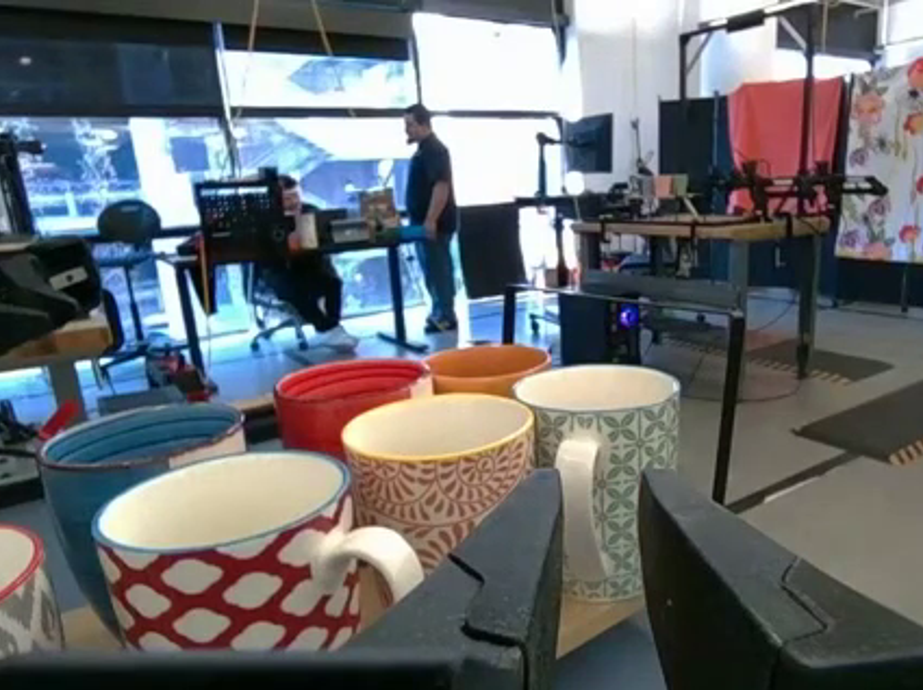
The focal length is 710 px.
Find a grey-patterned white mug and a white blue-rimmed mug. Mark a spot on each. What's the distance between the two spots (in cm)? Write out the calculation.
Grey-patterned white mug: pixel (602, 404), depth ≈ 34.6 cm
White blue-rimmed mug: pixel (235, 550), depth ≈ 22.5 cm
Gap in the image plane ≈ 13.4 cm
Depth gap = 34.6 − 22.5 = 12.1 cm
Distance = √(gap in the image plane² + depth gap²) = √(13.4² + 12.1²) = 18.1 cm
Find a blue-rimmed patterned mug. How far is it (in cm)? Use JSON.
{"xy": [77, 454], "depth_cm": 32.3}
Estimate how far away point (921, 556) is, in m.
1.924
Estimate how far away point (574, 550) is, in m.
0.336
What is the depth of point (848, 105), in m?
4.327
